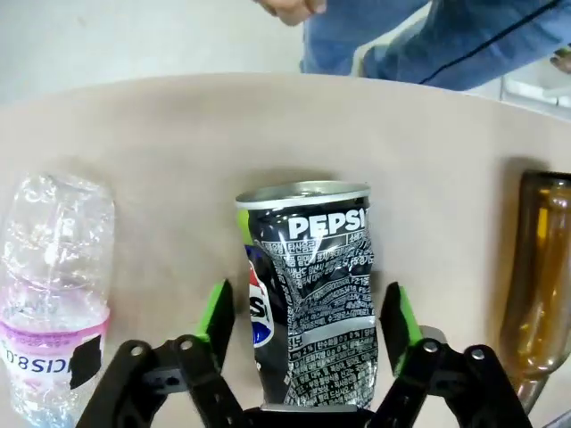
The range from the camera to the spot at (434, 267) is 6.3 inches.
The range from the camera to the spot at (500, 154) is 6.0 inches.
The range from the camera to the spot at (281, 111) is 5.5 inches.
